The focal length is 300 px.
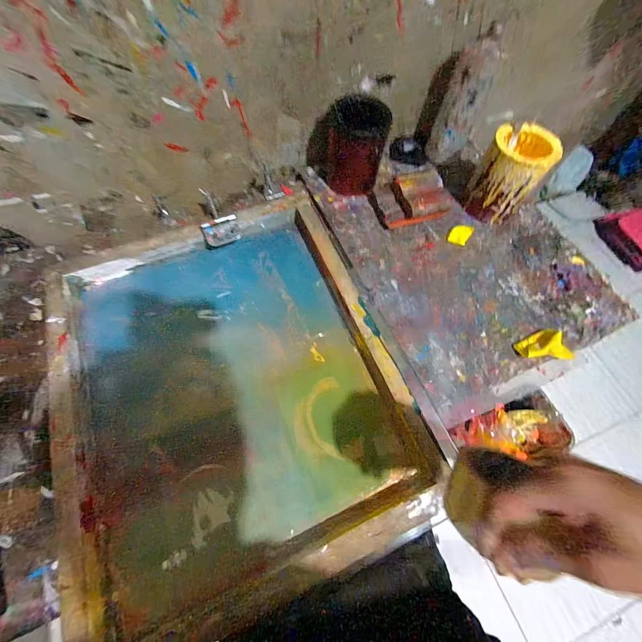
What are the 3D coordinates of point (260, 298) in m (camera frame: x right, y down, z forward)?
(-0.104, -0.039, 0.522)

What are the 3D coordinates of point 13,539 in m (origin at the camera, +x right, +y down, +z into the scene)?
(-0.374, 0.266, 0.369)

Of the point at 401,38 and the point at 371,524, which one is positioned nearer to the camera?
the point at 371,524

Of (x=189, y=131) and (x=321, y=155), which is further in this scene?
(x=321, y=155)

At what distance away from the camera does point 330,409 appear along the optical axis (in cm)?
45.1

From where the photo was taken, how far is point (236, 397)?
0.46 metres

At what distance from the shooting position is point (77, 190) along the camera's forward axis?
1.768 ft

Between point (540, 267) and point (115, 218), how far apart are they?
82.1 cm

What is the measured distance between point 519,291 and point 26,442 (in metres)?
0.80

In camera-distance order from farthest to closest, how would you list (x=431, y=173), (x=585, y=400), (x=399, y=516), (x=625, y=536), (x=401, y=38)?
1. (x=585, y=400)
2. (x=431, y=173)
3. (x=401, y=38)
4. (x=399, y=516)
5. (x=625, y=536)

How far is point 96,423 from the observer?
40.4 cm

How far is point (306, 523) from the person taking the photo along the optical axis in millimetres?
384

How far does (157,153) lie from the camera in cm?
53.0

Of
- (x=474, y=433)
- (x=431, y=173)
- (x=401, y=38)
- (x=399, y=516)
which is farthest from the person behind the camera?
(x=474, y=433)

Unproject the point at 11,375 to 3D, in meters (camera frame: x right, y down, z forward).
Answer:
(-0.457, 0.081, 0.448)

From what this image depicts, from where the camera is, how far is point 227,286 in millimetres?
527

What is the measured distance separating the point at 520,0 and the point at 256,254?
24.57 inches

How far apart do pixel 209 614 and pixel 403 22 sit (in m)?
0.86

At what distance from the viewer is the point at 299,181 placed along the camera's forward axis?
2.147 ft

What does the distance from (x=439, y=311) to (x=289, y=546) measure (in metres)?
0.41

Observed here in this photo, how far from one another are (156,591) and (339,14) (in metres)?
0.81

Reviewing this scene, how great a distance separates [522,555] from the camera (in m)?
0.20
